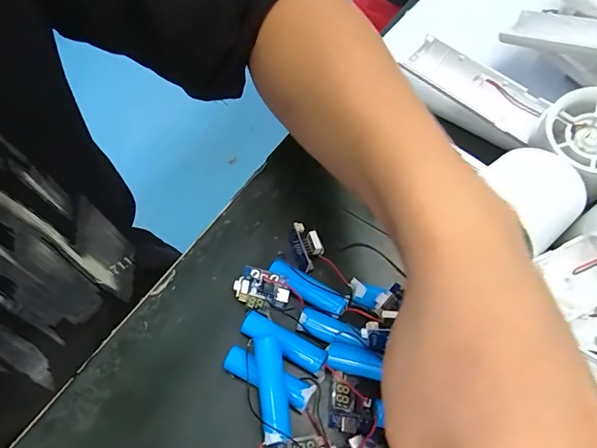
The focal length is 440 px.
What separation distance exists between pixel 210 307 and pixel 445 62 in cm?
24.7

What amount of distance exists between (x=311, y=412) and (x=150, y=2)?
0.751ft

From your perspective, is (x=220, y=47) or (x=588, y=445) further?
(x=220, y=47)

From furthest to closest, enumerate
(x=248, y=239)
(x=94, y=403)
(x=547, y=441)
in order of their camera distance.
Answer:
(x=248, y=239) > (x=94, y=403) > (x=547, y=441)

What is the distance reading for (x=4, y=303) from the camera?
0.264 meters

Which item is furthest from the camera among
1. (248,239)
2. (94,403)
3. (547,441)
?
(248,239)

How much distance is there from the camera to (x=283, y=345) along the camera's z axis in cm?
24.6

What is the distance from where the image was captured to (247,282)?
0.862 ft

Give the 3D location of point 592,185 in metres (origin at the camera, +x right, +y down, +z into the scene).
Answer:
(0.165, -0.022, 0.264)

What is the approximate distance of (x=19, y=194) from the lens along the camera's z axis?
24.2 cm

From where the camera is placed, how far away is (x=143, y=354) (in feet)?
0.821

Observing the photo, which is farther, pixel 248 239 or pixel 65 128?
pixel 248 239

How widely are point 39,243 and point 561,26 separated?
0.378m

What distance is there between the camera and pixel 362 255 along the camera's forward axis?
29.0 centimetres

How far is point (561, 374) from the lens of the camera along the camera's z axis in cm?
14.9

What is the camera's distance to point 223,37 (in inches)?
9.34

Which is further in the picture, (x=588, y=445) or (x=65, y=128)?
(x=65, y=128)

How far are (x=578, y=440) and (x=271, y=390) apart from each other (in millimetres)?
137

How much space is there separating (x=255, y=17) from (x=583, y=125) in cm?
20.6

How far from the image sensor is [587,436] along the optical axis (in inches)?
5.58

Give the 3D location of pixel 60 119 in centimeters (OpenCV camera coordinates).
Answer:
(-13.2, -5.8, 23.2)

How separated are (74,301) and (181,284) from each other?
9.4cm

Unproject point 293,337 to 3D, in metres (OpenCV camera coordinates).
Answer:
(-0.004, 0.064, 0.248)
